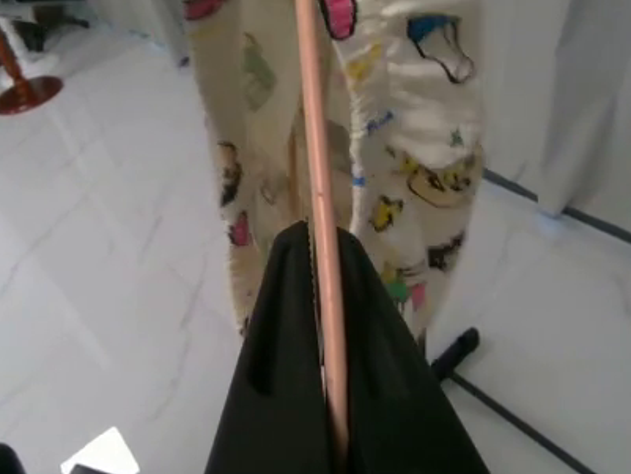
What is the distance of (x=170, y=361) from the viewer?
4.366 feet

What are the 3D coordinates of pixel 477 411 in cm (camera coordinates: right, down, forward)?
(35.6, 38.8, 114.6)

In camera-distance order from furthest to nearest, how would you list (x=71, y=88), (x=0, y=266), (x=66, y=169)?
(x=71, y=88)
(x=66, y=169)
(x=0, y=266)

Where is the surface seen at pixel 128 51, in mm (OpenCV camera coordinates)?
(-1090, -1078, 2889)

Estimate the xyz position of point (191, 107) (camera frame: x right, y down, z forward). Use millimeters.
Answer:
(-564, -581, 2268)

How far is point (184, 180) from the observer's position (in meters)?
1.910

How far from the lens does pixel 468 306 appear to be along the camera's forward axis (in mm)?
1356

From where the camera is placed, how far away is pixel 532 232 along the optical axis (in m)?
1.491

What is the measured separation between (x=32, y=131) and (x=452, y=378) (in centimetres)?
226.2

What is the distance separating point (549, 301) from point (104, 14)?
3.185 metres

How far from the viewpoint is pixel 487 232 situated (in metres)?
1.519

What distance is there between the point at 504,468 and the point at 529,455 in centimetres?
6.0

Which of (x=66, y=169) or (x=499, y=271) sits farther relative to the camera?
(x=66, y=169)

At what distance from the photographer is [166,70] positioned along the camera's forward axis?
102.66 inches

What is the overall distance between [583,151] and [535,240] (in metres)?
0.258

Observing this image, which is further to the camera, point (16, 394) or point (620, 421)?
point (16, 394)

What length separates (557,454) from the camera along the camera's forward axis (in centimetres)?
105.8

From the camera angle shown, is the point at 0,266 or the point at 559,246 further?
the point at 0,266

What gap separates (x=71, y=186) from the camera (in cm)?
200.9

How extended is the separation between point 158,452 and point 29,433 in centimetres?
37.0

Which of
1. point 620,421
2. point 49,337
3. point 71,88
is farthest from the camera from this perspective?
point 71,88

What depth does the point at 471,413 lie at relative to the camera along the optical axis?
1144mm

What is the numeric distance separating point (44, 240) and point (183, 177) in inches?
22.02
